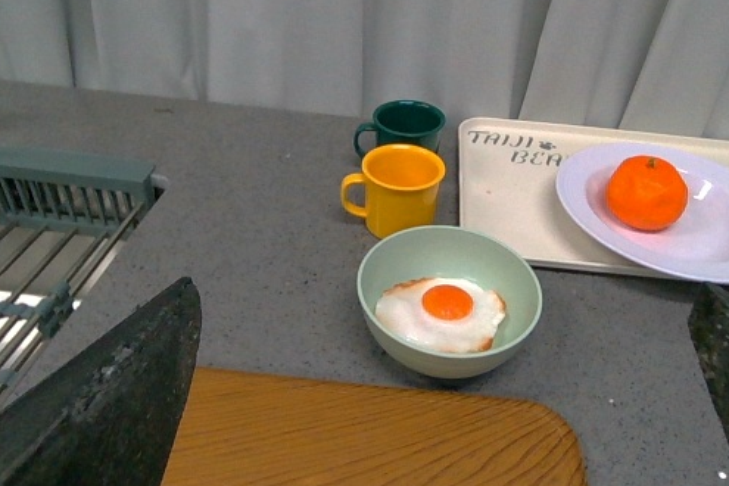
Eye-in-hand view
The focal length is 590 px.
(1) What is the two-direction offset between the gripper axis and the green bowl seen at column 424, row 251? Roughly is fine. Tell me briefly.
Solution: The gripper should go 2 cm right and 22 cm down.
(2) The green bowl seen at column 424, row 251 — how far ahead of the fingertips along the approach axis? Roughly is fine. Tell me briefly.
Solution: 32 cm forward.
